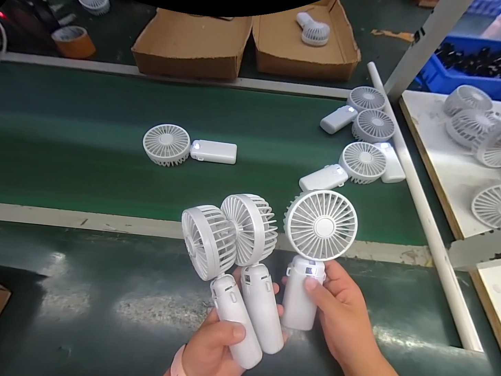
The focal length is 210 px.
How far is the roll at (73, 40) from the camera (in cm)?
63.5
